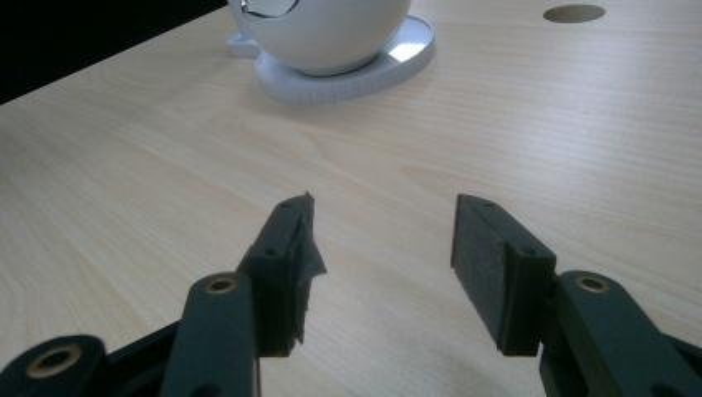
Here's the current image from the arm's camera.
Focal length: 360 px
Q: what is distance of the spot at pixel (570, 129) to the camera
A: about 205 mm
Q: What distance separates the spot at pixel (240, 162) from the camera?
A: about 250 mm
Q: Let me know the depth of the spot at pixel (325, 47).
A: about 251 mm
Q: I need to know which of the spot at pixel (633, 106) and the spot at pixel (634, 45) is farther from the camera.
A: the spot at pixel (634, 45)
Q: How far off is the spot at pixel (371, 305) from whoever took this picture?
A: about 152 mm
